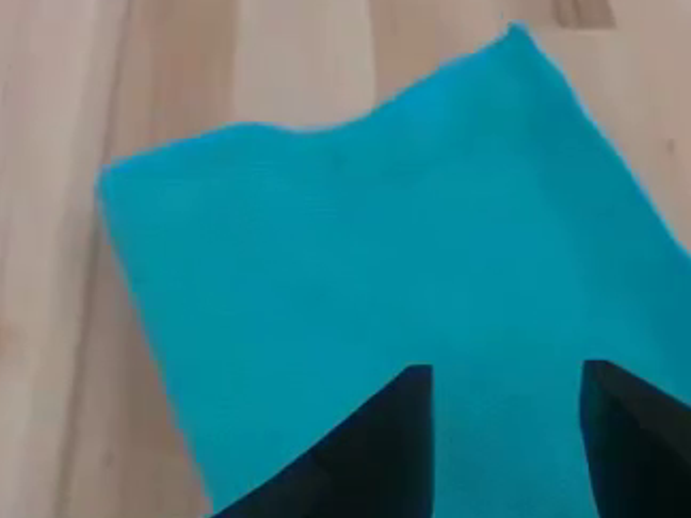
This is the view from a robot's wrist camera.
**Question:** Would the point at (619,459) be farther from the viewpoint than the point at (135,256)?
A: Yes B: No
**Answer:** B

**Question:** Does the camera see the point at (451,512) from a shorter distance than the point at (116,139)?
A: Yes B: No
**Answer:** A

**Question:** What depth does the camera see the point at (542,244) at?
A: 7.5 in B: 15.8 in C: 3.6 in
**Answer:** A

**Question:** From this vantage point, how far off is the point at (587,133)?
A: 26.0 in B: 46.0 in C: 14.7 in D: 8.3 in
**Answer:** D

**Question:** The point at (56,299) — depth?
A: 11.5 in B: 7.3 in C: 17.9 in
**Answer:** B

